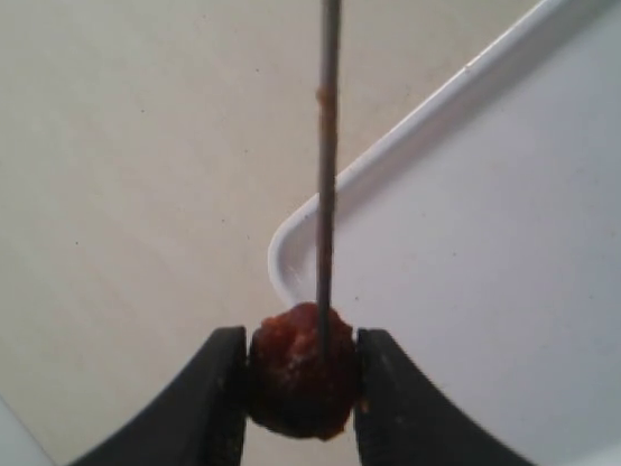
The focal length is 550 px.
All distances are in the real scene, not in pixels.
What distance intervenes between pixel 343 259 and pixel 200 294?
9.7 cm

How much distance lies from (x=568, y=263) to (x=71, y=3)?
11.91 inches

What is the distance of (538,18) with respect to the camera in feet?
0.74

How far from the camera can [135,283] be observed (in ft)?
1.15

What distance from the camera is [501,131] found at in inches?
9.66

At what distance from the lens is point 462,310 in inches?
10.65

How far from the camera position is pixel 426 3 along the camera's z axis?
246 millimetres

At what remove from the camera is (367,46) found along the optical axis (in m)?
0.26

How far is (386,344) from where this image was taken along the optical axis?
0.11 m

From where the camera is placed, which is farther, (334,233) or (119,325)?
(119,325)

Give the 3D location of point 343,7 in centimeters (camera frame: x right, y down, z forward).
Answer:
(1.6, -10.7, 26.0)

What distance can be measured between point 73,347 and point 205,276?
0.423 feet

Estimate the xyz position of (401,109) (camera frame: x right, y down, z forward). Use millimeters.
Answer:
(43, -58, 260)

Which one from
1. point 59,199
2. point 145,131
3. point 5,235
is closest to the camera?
point 145,131

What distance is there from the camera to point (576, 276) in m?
0.25

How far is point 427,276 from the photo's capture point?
0.27 m

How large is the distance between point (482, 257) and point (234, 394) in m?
0.19

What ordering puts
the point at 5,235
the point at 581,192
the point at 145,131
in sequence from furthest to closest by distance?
the point at 5,235 → the point at 145,131 → the point at 581,192

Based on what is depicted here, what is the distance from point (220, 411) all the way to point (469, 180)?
0.20 metres

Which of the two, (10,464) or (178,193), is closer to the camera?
(178,193)

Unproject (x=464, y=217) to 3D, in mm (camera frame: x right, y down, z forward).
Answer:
(72, -7, 260)

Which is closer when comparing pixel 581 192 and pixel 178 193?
pixel 581 192

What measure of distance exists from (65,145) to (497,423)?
296 millimetres
